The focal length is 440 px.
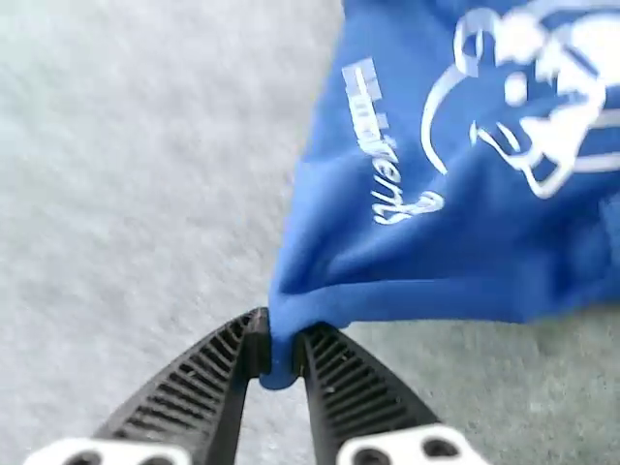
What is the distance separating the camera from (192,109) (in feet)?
0.952

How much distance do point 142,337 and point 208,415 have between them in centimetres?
20.9

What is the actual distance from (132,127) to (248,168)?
0.096 meters

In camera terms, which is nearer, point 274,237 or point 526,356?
point 526,356

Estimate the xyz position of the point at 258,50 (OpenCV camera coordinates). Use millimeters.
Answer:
(-27, -113, 283)

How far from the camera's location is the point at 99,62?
0.323 meters

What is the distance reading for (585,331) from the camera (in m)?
0.204

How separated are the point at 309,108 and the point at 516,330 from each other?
0.163 meters

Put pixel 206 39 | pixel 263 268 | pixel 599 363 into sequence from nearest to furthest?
pixel 599 363 < pixel 263 268 < pixel 206 39

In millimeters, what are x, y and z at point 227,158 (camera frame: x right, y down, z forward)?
(-45, -43, 275)

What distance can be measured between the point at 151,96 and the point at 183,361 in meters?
0.248

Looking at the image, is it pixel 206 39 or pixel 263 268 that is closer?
pixel 263 268

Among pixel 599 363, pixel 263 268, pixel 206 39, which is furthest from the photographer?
pixel 206 39

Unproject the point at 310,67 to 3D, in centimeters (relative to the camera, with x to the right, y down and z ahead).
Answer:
(0.6, -9.7, 26.9)

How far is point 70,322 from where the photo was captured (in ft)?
0.953

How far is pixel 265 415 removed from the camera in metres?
0.245

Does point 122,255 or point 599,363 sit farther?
point 122,255

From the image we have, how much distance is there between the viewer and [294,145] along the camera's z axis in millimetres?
261

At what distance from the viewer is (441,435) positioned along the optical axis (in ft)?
0.241

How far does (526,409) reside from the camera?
208mm

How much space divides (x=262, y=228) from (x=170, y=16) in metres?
0.173

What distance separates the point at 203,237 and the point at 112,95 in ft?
0.430

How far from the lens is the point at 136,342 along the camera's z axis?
0.904 feet
